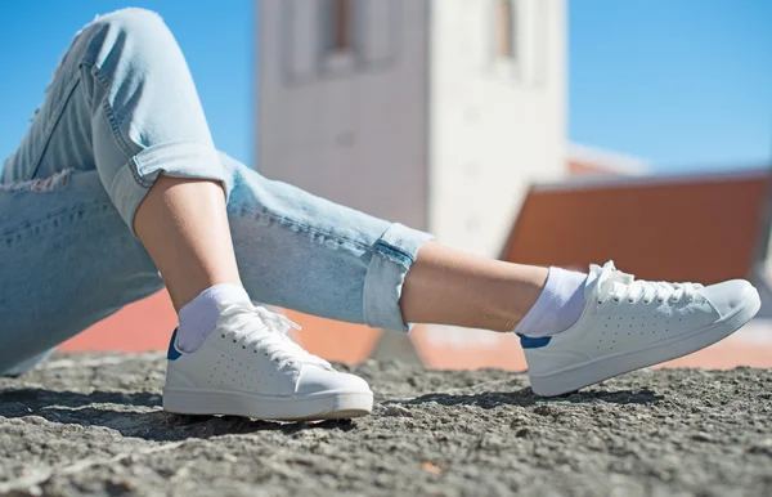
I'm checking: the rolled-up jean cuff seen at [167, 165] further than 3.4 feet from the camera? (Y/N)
Y
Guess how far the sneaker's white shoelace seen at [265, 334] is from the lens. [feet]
5.0
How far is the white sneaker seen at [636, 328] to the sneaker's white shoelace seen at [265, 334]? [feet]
1.4
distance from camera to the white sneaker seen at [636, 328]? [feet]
5.3
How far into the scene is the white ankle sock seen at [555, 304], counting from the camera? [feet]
5.3
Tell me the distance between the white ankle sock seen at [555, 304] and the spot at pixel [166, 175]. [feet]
1.5
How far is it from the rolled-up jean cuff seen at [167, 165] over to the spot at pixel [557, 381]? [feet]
1.7
